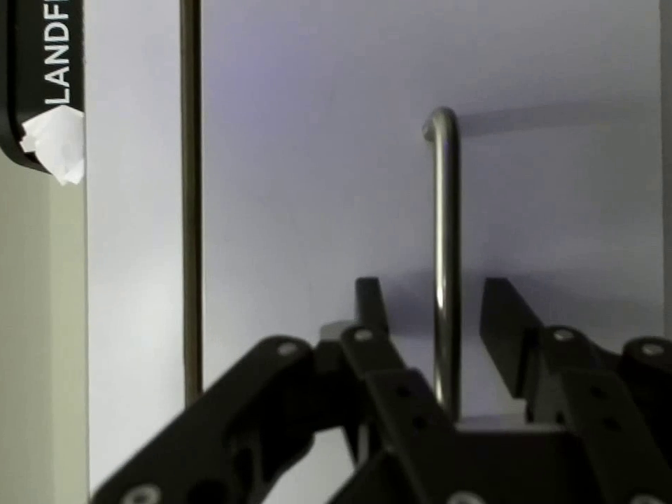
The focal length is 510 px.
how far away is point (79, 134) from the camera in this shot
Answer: Approximately 27.8 cm.
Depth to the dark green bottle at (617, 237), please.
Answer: This photo doesn't show any dark green bottle.
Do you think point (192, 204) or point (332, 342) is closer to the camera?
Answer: Should be point (332, 342).
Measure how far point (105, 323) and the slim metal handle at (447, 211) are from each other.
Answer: They're about 13.0 cm apart.
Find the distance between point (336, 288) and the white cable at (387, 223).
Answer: I'd need a view that shows the white cable, and this one doesn't.
